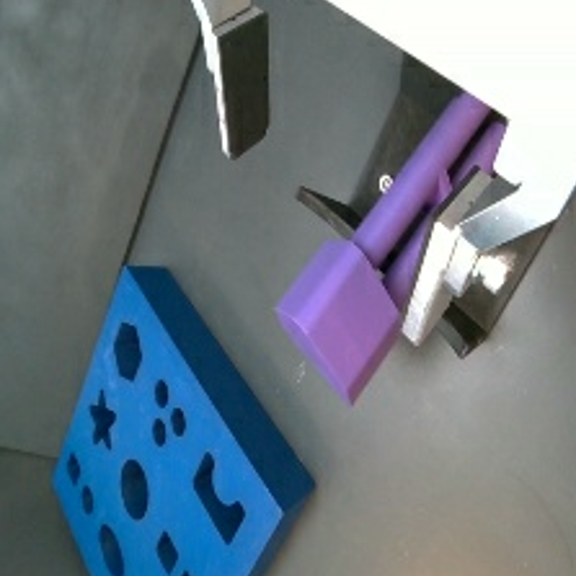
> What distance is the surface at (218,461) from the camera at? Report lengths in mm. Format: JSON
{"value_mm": 320}
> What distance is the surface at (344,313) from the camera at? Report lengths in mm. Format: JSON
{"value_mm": 192}
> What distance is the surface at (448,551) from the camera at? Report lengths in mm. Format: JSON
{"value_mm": 270}
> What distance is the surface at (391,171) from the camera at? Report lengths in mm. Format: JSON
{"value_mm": 287}
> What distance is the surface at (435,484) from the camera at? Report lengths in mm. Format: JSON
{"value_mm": 276}
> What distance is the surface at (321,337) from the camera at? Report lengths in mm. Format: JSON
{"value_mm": 188}
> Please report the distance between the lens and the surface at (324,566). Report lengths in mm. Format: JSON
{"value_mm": 323}
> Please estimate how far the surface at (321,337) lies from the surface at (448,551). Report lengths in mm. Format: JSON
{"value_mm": 172}
